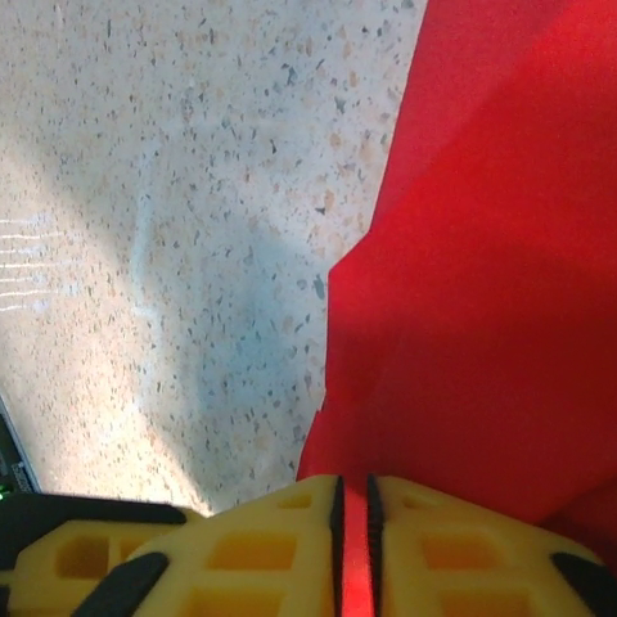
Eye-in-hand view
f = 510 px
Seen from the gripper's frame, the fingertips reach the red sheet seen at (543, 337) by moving 2 centimetres right, 4 centimetres up and 1 centimetre back.
